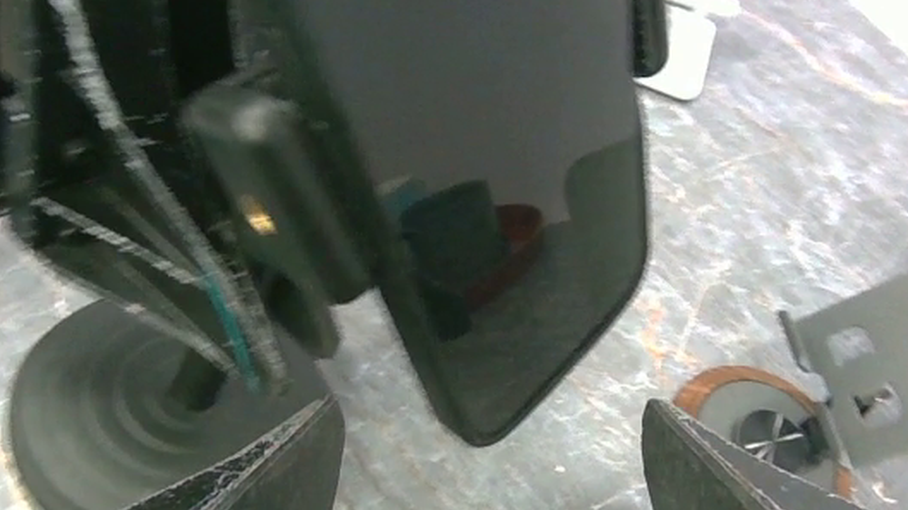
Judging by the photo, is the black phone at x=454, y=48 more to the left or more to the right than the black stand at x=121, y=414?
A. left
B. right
B

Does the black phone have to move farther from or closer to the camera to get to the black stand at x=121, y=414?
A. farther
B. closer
A

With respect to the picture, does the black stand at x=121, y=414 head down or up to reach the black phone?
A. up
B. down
A

